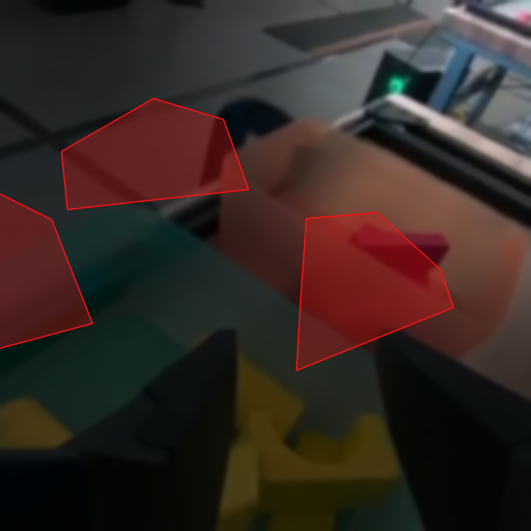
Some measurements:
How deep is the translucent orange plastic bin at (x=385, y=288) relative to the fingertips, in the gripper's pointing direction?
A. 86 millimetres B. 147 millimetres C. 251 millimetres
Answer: B. 147 millimetres
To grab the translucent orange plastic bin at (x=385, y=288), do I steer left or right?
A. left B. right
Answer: B. right
